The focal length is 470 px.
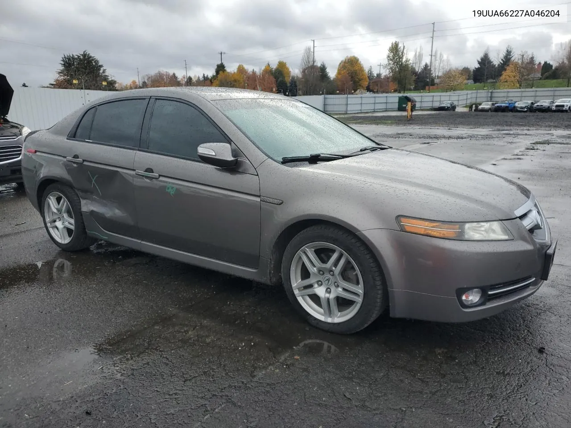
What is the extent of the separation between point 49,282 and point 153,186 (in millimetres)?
1386

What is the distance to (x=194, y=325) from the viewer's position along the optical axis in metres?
3.40

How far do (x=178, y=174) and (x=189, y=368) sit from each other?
5.14 feet

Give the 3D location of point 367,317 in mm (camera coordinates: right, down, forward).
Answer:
(527, 665, 3029)

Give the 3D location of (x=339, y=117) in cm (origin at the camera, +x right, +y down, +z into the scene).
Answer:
(515, -922, 4509)

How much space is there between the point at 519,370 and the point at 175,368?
2.04m

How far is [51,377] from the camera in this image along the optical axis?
2.78m

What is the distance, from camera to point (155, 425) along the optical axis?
2338mm

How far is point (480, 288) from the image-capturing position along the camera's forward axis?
2.80 metres

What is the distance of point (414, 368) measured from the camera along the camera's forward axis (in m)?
2.81

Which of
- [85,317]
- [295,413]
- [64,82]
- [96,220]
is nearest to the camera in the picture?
[295,413]

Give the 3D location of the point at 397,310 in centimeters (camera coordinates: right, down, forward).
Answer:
(69, 60, 293)

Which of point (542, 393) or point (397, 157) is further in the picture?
point (397, 157)

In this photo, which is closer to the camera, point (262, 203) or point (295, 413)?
point (295, 413)

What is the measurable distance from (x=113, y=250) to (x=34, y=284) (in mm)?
1011

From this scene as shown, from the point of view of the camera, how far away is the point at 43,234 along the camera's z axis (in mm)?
5820

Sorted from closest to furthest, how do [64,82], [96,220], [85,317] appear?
[85,317]
[96,220]
[64,82]

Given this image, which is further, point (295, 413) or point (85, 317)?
point (85, 317)

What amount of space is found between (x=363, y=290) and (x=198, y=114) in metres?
1.95

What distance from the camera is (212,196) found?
3555 mm

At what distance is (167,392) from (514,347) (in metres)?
2.16

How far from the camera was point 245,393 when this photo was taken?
102 inches

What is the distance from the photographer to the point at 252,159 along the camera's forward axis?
3.44 m
